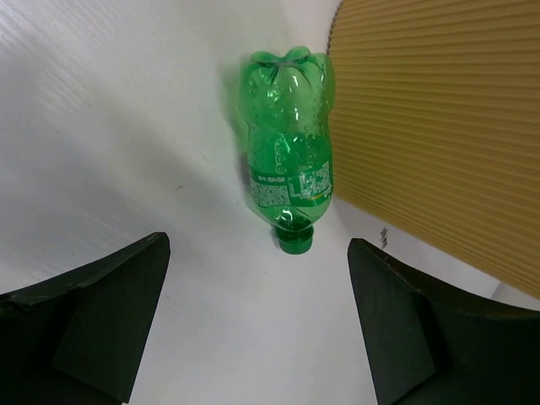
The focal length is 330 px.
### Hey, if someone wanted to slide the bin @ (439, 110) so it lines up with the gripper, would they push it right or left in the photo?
left

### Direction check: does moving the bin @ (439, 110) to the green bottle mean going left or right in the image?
left

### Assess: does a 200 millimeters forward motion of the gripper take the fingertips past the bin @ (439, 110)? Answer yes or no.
yes

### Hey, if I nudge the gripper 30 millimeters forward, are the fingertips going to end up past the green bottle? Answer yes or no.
no

